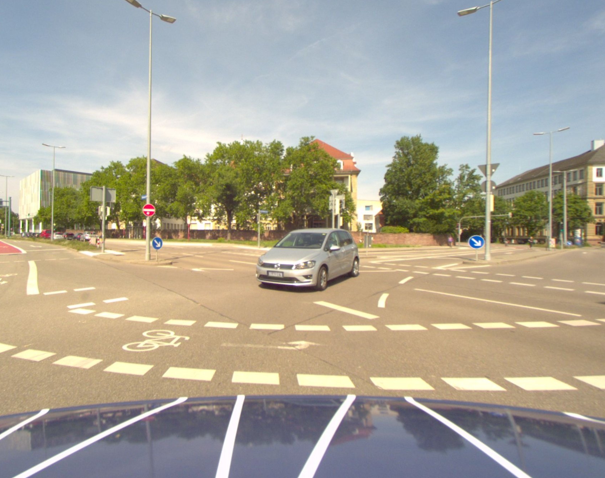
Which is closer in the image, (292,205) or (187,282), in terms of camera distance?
(187,282)

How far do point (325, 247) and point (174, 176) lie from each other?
186 ft

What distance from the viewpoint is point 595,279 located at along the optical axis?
42.2 feet

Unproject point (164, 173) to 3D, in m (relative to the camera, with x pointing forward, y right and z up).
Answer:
(58.01, -26.42, 12.40)

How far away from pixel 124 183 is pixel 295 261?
6566 centimetres

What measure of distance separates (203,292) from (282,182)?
56.6 meters

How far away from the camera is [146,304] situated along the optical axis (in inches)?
269

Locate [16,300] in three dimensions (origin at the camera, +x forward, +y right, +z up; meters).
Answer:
(6.78, -6.95, -1.51)

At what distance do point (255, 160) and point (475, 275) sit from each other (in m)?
47.9

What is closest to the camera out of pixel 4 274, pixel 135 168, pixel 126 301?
pixel 126 301

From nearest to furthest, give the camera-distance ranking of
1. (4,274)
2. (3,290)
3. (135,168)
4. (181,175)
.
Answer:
(3,290) < (4,274) < (181,175) < (135,168)

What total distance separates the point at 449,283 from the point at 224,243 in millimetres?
29084

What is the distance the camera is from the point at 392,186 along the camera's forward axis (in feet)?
257

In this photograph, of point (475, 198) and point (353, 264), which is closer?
point (353, 264)

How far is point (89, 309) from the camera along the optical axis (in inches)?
245

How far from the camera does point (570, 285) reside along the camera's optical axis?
1094cm

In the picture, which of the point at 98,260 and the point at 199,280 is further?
the point at 98,260

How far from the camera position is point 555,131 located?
38.4 metres

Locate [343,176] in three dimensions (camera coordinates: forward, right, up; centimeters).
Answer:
(7263, 776, 1334)

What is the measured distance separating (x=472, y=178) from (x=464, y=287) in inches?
2568

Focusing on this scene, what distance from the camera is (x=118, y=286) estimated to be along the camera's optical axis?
893cm

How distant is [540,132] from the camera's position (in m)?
39.1

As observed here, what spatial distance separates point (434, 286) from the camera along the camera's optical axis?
33.4 feet
